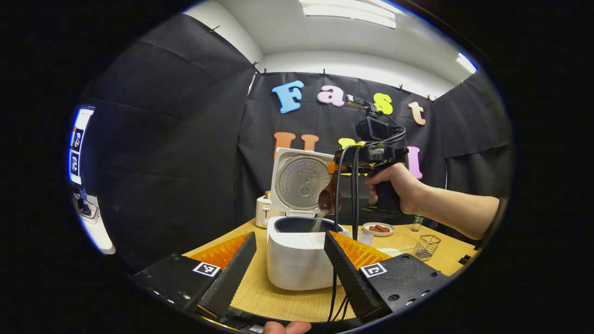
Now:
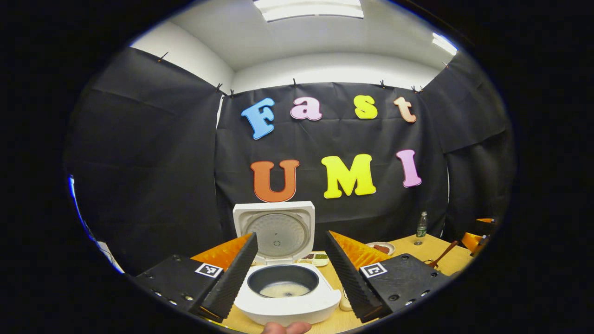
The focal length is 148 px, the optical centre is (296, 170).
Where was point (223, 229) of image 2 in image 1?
[235, 191]
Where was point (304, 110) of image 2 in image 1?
[330, 96]
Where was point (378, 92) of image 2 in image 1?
[396, 94]
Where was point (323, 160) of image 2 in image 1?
[340, 140]
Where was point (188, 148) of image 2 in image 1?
[219, 110]
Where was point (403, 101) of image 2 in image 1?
[416, 105]
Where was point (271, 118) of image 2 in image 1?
[299, 97]
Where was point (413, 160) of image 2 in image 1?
[418, 157]
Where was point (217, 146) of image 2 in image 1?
[244, 115]
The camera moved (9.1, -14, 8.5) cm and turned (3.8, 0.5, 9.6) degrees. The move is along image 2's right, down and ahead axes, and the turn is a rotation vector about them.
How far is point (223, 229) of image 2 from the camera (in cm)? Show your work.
In image 1: (235, 191)
Lens distortion: too large to triangulate
Estimated depth ≈ 83.1 cm
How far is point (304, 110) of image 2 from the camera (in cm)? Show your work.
In image 1: (330, 96)
Lens distortion: too large to triangulate
Estimated depth ≈ 92.5 cm
